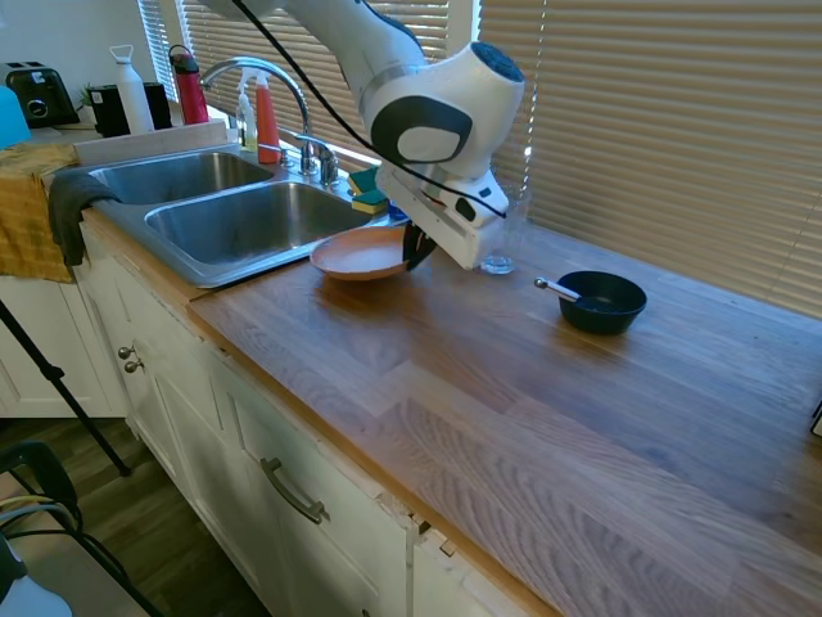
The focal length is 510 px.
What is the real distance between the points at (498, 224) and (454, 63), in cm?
21.0
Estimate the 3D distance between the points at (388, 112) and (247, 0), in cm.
16.7
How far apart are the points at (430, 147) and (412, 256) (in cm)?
24.4
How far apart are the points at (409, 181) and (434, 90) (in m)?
0.188
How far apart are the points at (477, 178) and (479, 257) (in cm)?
10.3
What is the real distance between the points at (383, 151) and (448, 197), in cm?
11.9
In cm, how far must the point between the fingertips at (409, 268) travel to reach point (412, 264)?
2.9
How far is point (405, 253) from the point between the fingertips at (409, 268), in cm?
3.3
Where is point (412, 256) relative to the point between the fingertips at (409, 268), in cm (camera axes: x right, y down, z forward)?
0.6, -1.4, -3.6
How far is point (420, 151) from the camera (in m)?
0.536
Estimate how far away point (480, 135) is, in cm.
56.0
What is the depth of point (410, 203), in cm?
70.3
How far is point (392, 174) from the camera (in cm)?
70.2
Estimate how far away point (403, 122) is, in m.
0.506
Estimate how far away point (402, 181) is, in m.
0.698
